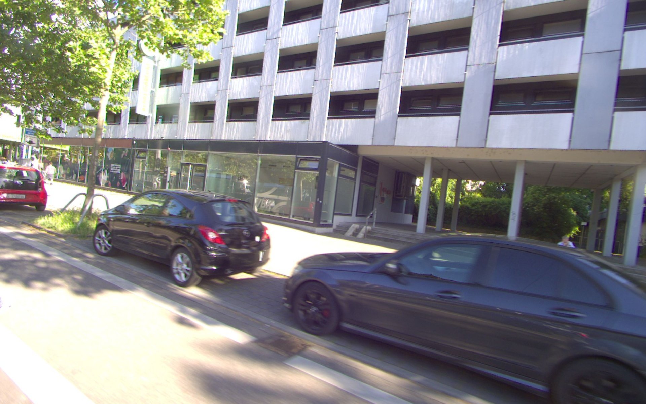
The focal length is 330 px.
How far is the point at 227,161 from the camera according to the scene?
2090 centimetres

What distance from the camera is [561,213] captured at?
88.4 feet

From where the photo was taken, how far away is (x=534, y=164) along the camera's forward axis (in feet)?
49.1

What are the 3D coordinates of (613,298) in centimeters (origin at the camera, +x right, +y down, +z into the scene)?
(234, 68, 269)

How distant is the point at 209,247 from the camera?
509 cm

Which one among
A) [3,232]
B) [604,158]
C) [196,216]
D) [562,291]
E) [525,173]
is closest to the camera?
[562,291]

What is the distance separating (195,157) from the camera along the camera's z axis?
2346 centimetres

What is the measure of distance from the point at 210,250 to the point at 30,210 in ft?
34.8

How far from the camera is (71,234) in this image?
7.79 meters

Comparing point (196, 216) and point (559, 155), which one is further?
point (559, 155)

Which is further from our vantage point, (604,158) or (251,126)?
(251,126)

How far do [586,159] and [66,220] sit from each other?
17882mm

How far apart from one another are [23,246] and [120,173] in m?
20.9

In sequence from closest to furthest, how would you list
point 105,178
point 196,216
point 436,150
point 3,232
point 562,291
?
point 562,291
point 196,216
point 3,232
point 436,150
point 105,178

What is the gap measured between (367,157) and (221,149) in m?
8.40

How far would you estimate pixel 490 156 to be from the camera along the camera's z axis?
15055 mm

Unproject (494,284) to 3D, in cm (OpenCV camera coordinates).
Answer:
(168, 70, 328)

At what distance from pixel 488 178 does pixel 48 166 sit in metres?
32.9

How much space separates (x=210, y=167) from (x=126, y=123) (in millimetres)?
14171

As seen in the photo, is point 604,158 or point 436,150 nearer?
point 604,158

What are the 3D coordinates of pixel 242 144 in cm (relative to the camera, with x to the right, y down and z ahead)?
(-450, -355, 1828)

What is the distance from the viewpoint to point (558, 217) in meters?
27.0

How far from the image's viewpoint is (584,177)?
1664 centimetres
